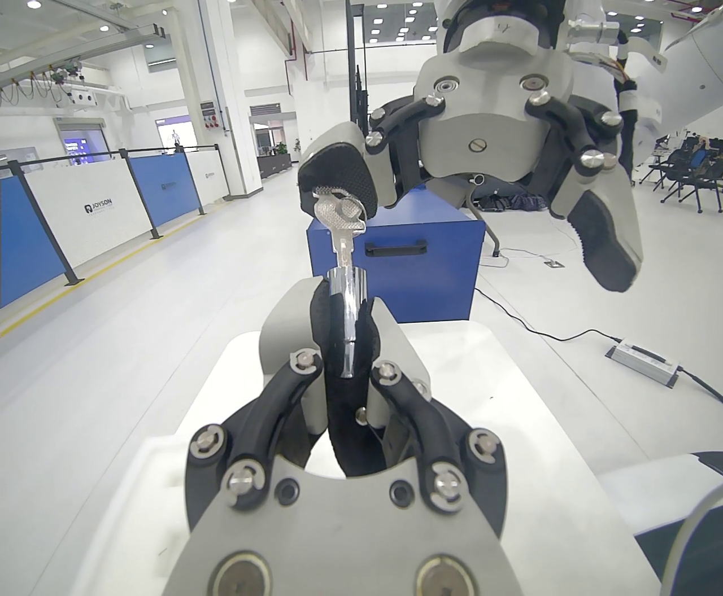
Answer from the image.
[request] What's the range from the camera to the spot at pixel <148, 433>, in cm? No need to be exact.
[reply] 110 cm
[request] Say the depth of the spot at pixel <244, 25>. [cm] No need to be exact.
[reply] 531 cm
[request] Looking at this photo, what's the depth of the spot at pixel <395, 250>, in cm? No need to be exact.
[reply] 62 cm
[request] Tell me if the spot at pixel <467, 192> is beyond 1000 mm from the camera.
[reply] Yes
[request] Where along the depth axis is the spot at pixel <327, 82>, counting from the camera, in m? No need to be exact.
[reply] 6.10 m
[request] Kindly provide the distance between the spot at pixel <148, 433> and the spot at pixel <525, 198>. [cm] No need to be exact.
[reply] 467 cm
